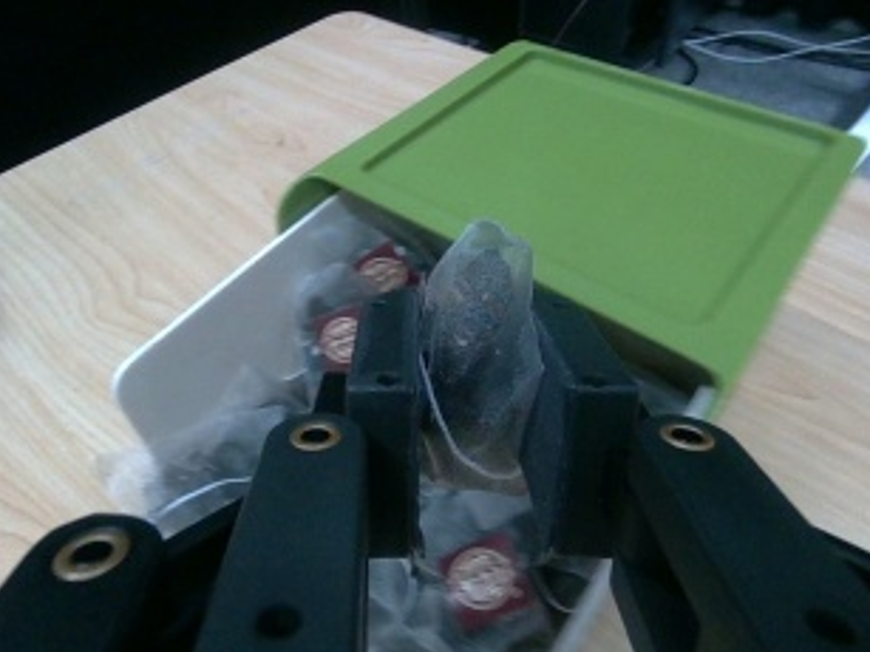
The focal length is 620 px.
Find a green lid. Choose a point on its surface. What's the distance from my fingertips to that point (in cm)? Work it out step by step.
Where the fingertips would meet: at (453, 350), depth ≈ 11.2 cm
Green lid: at (667, 188), depth ≈ 19.3 cm
Ahead = object depth - fingertip depth = 19.3 - 11.2 = 8.1 cm
Right of the fingertips ≈ 7.4 cm
Down from the fingertips ≈ -4.6 cm
Straight-line distance = √(ahead² + right² + down²) = √(8.1² + 7.4² + (-4.6)²) = 11.9 cm
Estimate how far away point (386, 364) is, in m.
0.083
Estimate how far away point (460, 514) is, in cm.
16.5
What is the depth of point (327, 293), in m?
0.213
